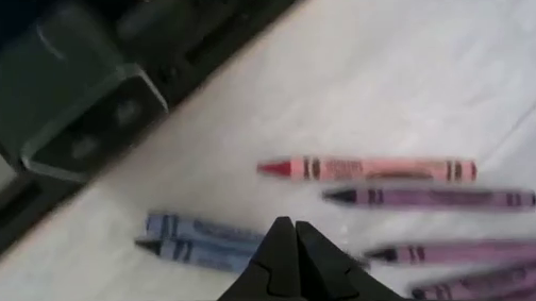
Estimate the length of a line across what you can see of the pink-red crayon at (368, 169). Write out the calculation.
Physical size ~ 10.2 cm
Endpoints: (257, 167), (475, 171)
Apparent size = sqrt((475 - 257)**2 + (171 - 167)**2) = 218 px
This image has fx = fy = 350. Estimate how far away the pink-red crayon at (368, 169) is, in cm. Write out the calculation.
Depth = focal length * physical size / apparent size = 350 * 10.2 / 218 = 16.4 cm
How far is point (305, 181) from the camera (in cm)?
15.5
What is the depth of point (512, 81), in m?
0.16
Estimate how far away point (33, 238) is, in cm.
13.7
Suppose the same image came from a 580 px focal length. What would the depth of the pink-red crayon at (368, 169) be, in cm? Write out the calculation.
Depth = focal length * physical size / apparent size = 580 * 10.2 / 218 = 27.1 cm
